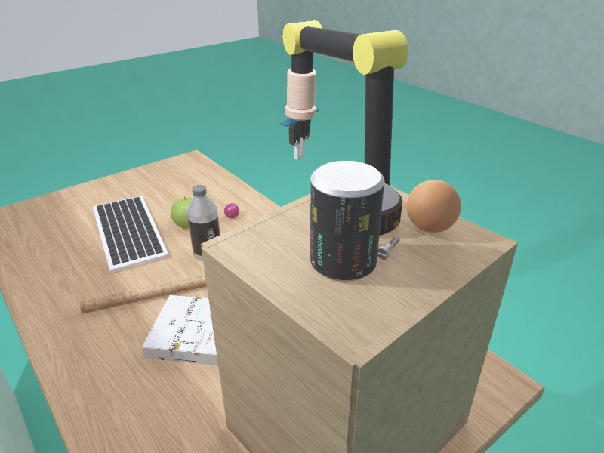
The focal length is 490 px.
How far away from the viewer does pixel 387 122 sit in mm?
846

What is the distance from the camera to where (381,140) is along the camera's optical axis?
85.7 cm

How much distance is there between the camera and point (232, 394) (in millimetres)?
695

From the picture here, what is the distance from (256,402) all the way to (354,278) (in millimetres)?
235

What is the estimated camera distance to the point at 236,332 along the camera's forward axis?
0.598 metres

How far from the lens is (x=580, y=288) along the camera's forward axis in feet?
6.790

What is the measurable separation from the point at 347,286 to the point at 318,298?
37mm

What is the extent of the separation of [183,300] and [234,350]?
378 millimetres

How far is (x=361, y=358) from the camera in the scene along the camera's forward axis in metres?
0.438

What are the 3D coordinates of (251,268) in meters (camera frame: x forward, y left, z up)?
(0.548, 0.056, -0.046)

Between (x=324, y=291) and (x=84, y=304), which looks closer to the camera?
(x=324, y=291)

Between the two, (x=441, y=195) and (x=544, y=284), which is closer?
(x=441, y=195)

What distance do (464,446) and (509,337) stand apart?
1.225 m

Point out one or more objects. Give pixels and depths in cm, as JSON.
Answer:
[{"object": "can", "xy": [345, 219], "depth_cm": 48.0}, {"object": "bottle", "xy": [201, 220], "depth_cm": 106.7}, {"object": "bolt", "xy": [386, 250], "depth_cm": 55.1}, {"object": "keyboard", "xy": [128, 234], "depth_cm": 119.1}]

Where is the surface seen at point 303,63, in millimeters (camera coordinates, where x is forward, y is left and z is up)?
(1059, -2, 350)

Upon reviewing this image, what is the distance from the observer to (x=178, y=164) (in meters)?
1.544

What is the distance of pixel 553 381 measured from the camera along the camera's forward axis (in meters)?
1.671

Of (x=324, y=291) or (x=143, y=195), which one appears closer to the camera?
(x=324, y=291)
